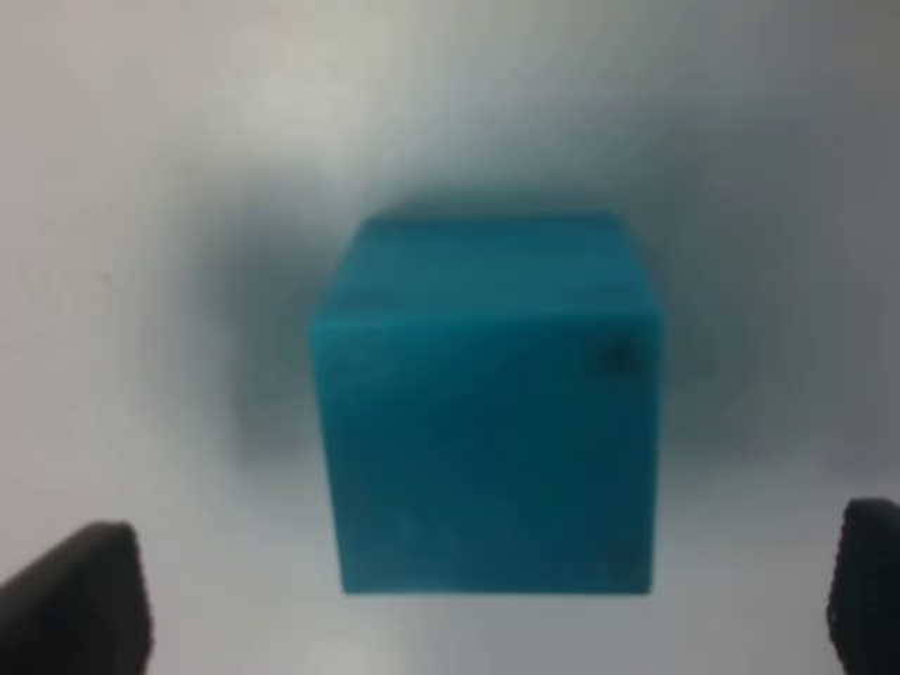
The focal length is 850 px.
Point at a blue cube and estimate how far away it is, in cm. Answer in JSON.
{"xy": [485, 408], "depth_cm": 9.7}
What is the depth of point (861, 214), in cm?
12.0
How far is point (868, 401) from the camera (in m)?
0.131
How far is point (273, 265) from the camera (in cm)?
12.7
